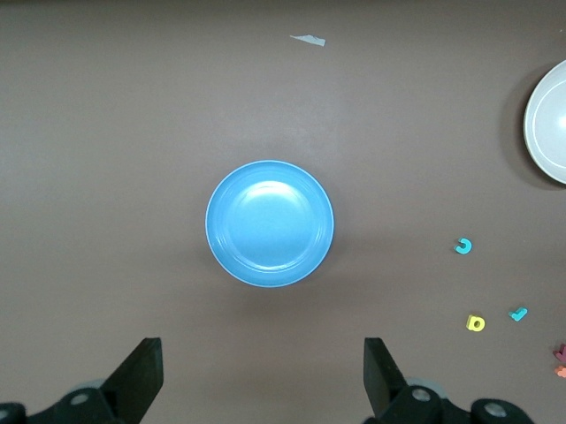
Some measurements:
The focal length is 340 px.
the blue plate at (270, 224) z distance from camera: 55 centimeters.
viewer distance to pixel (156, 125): 54 centimeters.
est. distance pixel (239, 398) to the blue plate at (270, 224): 31 centimeters.
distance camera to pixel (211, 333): 57 centimeters.
